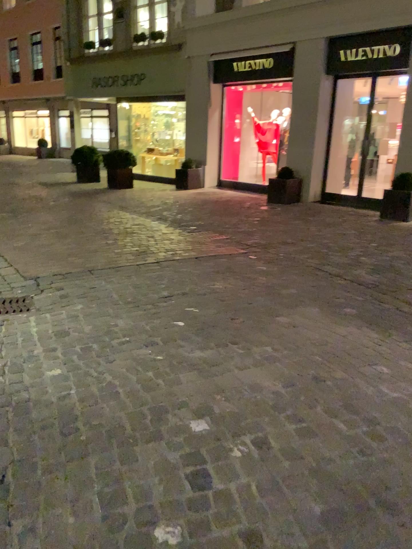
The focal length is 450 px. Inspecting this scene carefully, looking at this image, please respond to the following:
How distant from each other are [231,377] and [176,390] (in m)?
0.33

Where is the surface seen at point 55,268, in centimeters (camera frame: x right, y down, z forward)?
(-145, 0, 441)

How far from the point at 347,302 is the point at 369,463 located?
6.79 ft

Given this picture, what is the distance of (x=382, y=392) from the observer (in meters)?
2.40

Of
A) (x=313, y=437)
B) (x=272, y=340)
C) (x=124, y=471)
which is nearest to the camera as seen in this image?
(x=124, y=471)

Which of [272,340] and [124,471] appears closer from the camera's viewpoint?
[124,471]

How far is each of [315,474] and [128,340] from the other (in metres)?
1.49

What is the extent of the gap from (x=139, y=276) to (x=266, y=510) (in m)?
2.83

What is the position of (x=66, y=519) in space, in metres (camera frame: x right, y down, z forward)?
(-0.48, 0.86, 1.57)

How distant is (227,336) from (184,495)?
4.59 feet

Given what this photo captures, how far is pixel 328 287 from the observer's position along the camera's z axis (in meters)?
4.14

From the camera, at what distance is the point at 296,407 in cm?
222

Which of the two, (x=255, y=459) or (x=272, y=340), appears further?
(x=272, y=340)

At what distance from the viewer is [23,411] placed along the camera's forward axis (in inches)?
85.3

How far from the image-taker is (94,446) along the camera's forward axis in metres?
1.93

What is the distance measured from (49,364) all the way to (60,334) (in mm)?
408

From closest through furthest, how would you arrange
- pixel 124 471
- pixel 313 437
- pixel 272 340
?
1. pixel 124 471
2. pixel 313 437
3. pixel 272 340

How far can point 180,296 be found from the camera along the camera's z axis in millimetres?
3740

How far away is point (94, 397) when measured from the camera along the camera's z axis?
2.29 metres

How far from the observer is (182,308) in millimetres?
3463

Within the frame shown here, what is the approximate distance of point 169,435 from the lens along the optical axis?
79.1 inches

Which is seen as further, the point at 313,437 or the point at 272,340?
the point at 272,340

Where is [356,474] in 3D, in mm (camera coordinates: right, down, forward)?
(592, 806, 1782)
